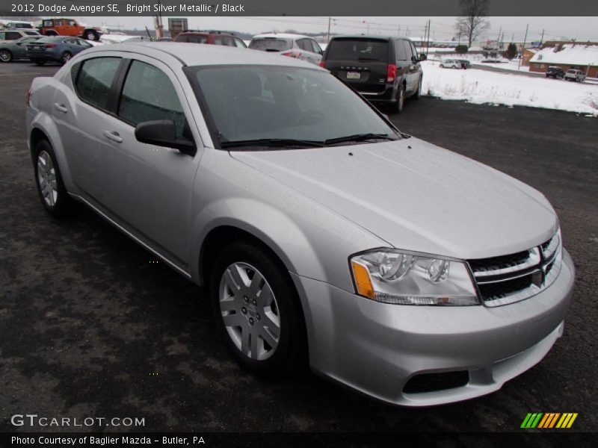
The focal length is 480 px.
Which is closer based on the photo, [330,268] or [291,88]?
[330,268]

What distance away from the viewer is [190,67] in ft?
9.86

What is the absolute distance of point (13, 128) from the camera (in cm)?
848

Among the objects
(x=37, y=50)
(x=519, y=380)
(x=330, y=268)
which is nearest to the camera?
(x=330, y=268)

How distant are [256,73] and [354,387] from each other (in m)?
2.13

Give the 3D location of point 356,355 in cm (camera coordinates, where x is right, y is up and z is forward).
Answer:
(24, -54, 196)

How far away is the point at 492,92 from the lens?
59.2 ft

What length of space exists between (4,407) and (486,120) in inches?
427

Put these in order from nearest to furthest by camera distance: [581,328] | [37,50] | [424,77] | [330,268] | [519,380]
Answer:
1. [330,268]
2. [519,380]
3. [581,328]
4. [37,50]
5. [424,77]

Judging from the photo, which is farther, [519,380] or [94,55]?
[94,55]

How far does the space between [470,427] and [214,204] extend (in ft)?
5.36

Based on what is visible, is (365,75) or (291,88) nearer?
(291,88)

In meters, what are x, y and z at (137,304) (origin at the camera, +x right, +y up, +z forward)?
(-1.05, -0.52, 3.12)

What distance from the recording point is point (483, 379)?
2004 millimetres

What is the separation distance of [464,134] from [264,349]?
8.03 m

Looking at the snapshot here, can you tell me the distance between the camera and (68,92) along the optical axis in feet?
13.1

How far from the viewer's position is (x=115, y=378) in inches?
95.6

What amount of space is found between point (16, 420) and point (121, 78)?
2.32 metres

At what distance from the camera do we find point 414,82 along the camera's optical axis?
12938mm

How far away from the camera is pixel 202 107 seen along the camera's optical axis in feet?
9.13

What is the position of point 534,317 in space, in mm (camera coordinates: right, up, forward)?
(1010, -402, 2057)

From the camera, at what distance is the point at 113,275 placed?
3.48 m

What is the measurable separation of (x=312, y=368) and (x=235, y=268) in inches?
24.9
